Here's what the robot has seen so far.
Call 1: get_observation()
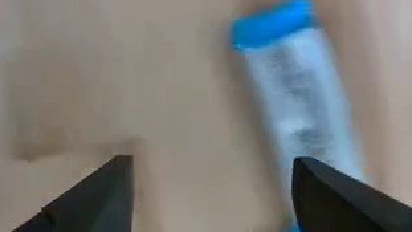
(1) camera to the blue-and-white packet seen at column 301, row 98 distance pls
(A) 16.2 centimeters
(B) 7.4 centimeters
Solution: A
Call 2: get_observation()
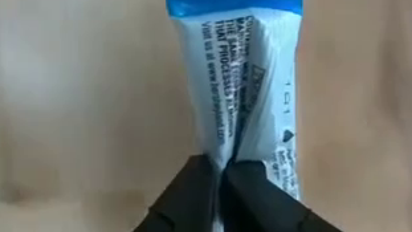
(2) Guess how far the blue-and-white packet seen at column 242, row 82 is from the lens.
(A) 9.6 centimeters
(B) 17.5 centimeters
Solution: A
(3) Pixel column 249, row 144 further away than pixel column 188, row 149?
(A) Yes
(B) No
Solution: B
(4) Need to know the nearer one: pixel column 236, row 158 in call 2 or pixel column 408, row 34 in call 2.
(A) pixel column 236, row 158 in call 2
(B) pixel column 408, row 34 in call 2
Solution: A
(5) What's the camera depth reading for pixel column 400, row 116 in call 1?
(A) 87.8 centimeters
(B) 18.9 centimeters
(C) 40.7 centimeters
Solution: B
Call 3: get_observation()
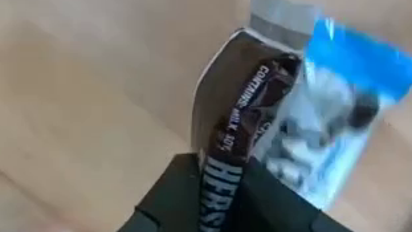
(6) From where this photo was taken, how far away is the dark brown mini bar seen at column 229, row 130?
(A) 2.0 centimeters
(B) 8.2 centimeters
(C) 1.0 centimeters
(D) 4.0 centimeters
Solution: B
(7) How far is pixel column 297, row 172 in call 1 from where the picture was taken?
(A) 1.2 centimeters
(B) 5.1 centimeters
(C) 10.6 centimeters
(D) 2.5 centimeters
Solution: C
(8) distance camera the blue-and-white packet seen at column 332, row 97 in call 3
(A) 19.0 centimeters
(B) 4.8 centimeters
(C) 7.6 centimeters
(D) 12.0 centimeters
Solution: D
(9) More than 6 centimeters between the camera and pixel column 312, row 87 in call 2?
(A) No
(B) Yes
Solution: B
